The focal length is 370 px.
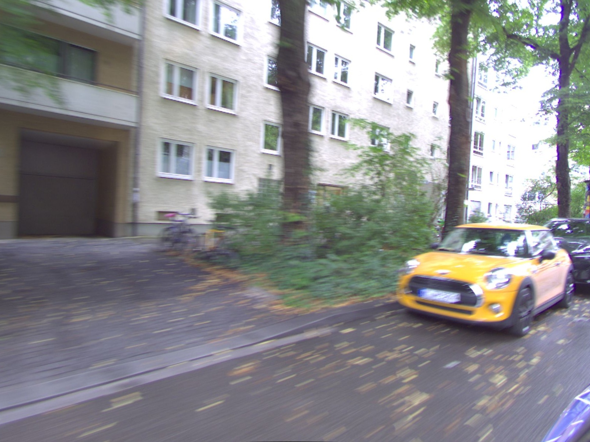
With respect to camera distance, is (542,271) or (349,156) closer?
(542,271)

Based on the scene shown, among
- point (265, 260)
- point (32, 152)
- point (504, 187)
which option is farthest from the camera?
point (504, 187)

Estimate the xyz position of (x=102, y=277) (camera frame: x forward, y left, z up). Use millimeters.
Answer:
(6691, 3520, -987)

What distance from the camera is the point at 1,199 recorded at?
10447 millimetres

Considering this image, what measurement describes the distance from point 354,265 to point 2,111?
10.8 m

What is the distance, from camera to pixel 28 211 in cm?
1354

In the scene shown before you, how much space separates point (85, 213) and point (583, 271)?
52.9 feet

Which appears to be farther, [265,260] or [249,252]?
[249,252]

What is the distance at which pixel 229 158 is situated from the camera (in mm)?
15688

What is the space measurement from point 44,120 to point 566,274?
44.5 feet

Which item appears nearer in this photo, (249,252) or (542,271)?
(542,271)

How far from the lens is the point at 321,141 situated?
59.6ft

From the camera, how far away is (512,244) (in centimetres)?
716

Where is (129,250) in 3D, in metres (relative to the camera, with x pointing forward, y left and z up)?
(9.75, 4.42, -0.75)

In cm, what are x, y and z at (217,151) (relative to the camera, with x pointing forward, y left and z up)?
(1471, 313, 270)

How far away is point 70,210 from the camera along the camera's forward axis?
47.3 ft

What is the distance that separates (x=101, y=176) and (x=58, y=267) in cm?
793

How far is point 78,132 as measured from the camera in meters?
11.6

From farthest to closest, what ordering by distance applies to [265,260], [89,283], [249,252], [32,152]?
1. [32,152]
2. [249,252]
3. [265,260]
4. [89,283]

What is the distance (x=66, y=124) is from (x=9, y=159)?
72.6 inches

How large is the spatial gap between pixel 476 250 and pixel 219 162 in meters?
11.3

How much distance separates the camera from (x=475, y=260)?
16.6 feet

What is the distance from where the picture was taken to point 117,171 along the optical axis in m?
12.5
